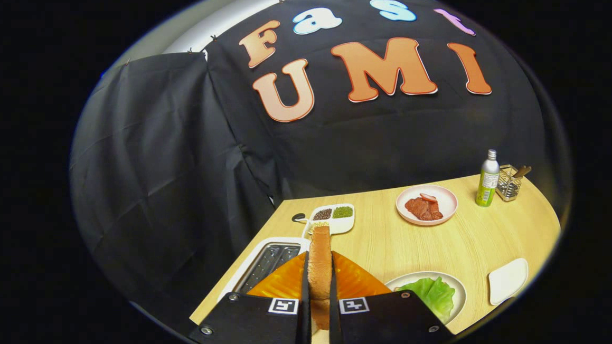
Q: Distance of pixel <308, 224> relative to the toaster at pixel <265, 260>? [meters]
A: Roughly 0.315 meters.
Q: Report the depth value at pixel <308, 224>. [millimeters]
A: That's 570 millimeters.
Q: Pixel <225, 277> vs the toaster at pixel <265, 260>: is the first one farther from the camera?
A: yes
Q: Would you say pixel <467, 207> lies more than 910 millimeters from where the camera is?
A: no
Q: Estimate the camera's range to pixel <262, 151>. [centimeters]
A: The camera is 99.9 centimeters from pixel <262, 151>.
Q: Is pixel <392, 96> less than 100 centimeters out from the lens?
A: yes
